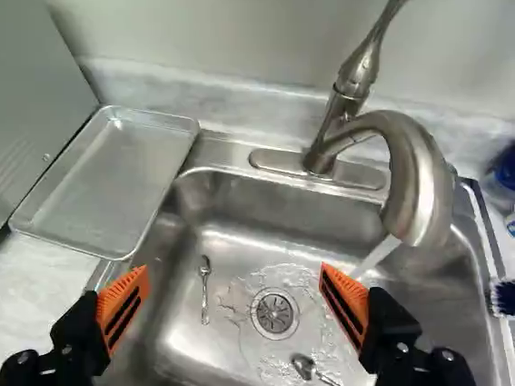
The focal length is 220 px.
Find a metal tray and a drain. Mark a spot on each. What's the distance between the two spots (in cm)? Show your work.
Metal tray: at (95, 202), depth ≈ 39.3 cm
Drain: at (273, 309), depth ≈ 50.8 cm
Offset in the image plane ≈ 42.1 cm
Depth offset = 50.8 − 39.3 = 11.5 cm
Straight-line distance = √(offset in the image plane² + depth offset²) = √(42.1² + 11.5²) = 43.6 cm
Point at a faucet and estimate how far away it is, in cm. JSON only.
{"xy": [417, 212], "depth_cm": 17.0}
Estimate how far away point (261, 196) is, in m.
0.454
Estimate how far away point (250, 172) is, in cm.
42.3
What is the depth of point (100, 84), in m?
0.467
